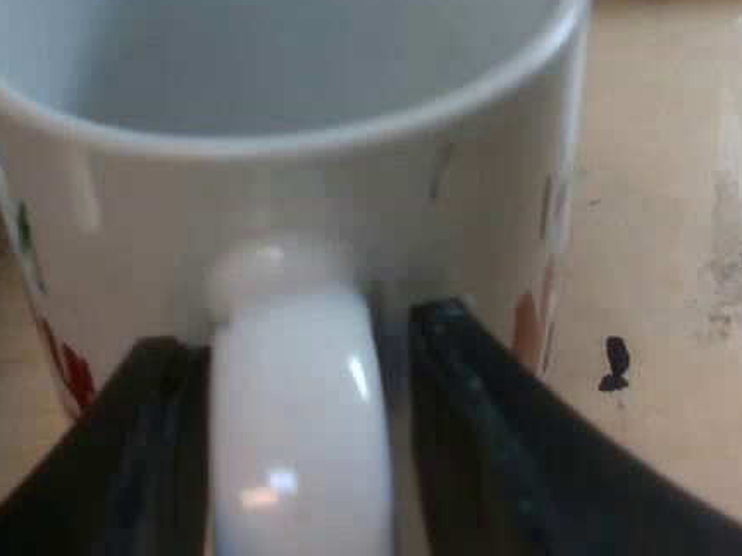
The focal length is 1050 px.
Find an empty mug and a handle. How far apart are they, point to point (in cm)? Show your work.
Empty mug: at (271, 57), depth: about 18.3 cm
Handle: at (296, 419), depth: about 9.0 cm
Gap across the image: about 4.0 cm
Depth gap = 18.3 - 9.0 = 9.3 cm
Distance = sqrt(gap across the image^2 + depth gap^2) = sqrt(4.0^2 + 9.3^2) = 10.1 cm
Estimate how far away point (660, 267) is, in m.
0.224
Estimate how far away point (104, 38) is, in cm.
16.5
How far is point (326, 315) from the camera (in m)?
0.100
